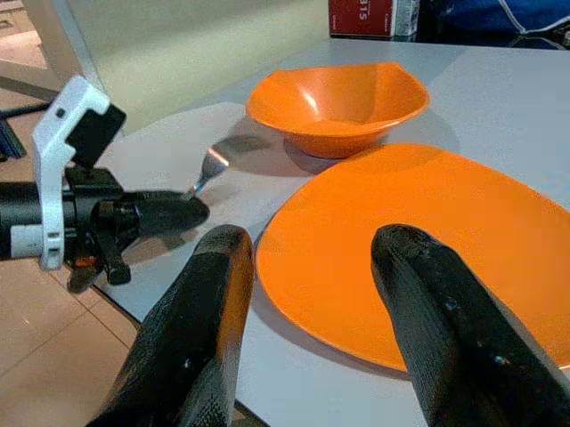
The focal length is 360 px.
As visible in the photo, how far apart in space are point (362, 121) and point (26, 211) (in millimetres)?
336

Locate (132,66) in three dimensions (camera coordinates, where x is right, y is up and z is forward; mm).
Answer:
(-213, 200, 504)

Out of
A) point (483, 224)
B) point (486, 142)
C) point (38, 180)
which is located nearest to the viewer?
point (38, 180)

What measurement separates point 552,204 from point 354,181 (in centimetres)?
14.5

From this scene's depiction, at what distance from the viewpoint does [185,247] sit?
0.273 metres

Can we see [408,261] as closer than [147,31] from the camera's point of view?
Yes

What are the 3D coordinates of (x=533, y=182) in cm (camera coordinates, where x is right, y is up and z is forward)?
(20.7, 2.1, 29.6)

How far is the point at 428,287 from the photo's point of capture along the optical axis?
6.8 centimetres

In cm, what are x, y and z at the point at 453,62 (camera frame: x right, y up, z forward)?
(27.1, 23.4, 57.2)

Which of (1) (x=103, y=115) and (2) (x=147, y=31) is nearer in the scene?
(1) (x=103, y=115)

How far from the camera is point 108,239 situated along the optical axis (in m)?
0.222

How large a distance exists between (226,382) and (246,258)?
32 millimetres

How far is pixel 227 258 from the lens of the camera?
7.7 cm

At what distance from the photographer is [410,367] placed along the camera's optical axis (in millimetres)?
82

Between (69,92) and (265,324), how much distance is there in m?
0.175

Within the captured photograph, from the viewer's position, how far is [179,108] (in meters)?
0.583

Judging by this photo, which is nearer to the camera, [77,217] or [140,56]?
[77,217]

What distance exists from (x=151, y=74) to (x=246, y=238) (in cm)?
51.4

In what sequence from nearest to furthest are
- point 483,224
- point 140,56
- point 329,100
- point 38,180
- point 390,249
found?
point 390,249
point 38,180
point 483,224
point 329,100
point 140,56

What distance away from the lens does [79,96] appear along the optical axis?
19.7 cm

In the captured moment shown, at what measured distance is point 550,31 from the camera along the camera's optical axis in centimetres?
65.5

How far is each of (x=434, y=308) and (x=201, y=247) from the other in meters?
0.051

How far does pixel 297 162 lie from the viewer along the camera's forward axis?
367 millimetres
